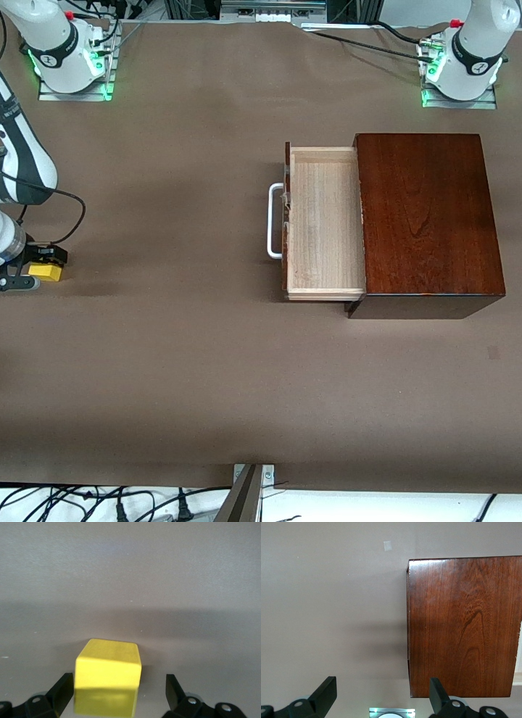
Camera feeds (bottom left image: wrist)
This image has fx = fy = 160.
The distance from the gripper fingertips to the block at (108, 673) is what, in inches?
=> Around 2.0 in
